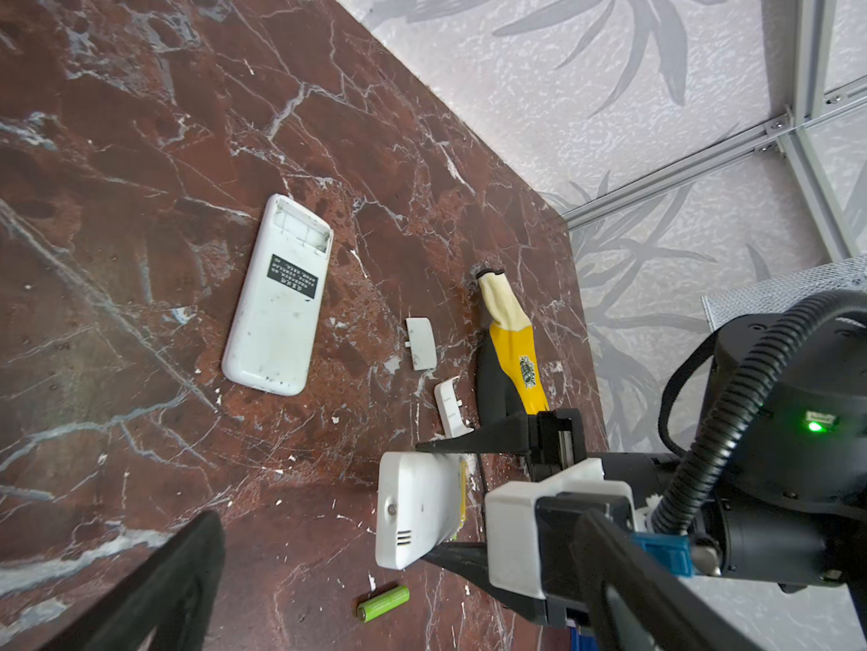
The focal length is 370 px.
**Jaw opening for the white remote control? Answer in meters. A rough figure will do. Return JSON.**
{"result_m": 0.05}

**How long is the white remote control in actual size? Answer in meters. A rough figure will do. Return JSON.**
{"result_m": 0.13}

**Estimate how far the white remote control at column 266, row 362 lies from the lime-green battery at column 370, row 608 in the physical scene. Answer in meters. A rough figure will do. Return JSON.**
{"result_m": 0.17}

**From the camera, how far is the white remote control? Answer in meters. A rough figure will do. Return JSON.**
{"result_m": 0.23}

